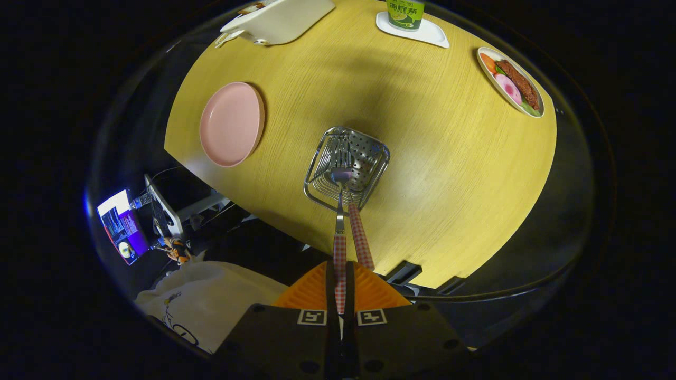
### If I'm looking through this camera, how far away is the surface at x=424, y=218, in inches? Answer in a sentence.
In camera coordinates, the surface at x=424, y=218 has a depth of 11.2 in.

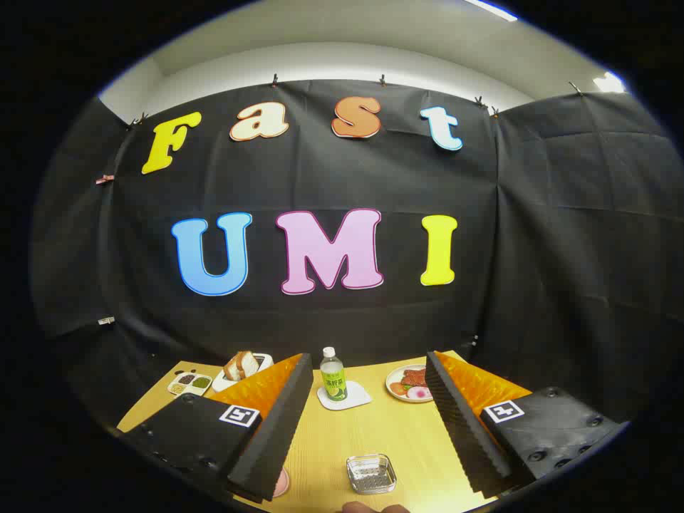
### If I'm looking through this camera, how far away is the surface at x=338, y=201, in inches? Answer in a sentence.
In camera coordinates, the surface at x=338, y=201 has a depth of 30.9 in.

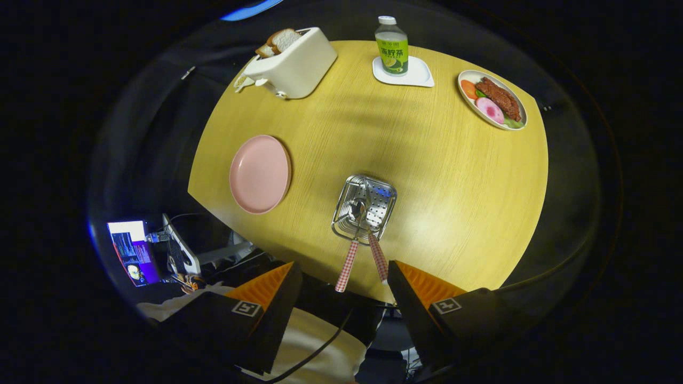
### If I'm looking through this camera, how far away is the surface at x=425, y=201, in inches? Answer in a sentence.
In camera coordinates, the surface at x=425, y=201 has a depth of 12.0 in.

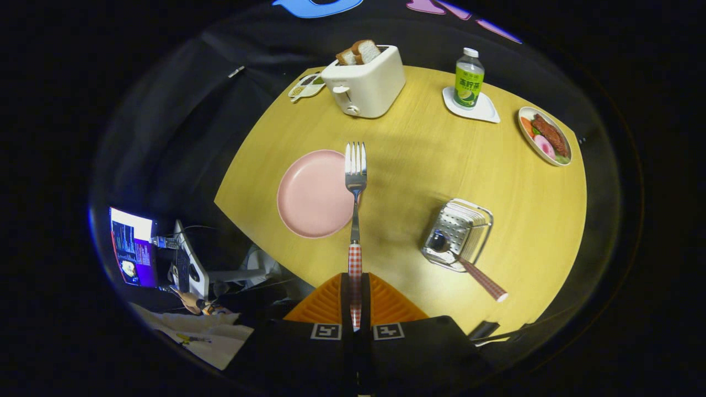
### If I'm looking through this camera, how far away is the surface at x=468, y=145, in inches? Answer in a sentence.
In camera coordinates, the surface at x=468, y=145 has a depth of 12.3 in.

